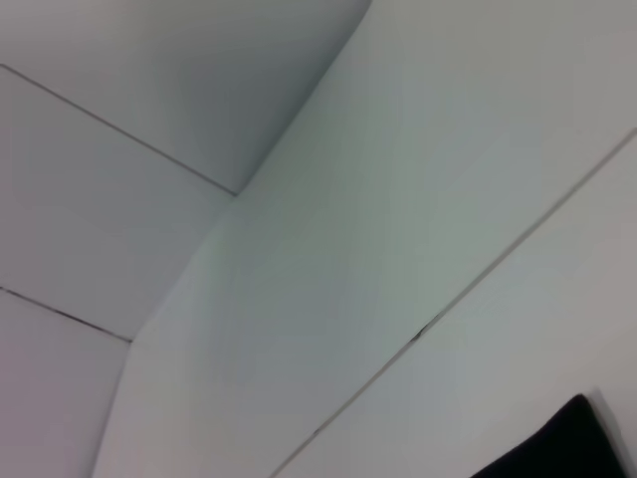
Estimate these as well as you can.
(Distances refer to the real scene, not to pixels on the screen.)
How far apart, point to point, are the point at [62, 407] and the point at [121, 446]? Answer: 18.0 cm
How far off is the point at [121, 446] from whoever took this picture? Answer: 89.1 cm
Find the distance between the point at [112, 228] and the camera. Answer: 99.9 cm
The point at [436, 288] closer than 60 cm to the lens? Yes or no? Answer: yes
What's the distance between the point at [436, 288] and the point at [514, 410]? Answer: 11.5 cm
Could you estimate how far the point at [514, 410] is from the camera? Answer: 29.1 cm
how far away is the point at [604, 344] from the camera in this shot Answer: 26.5 cm
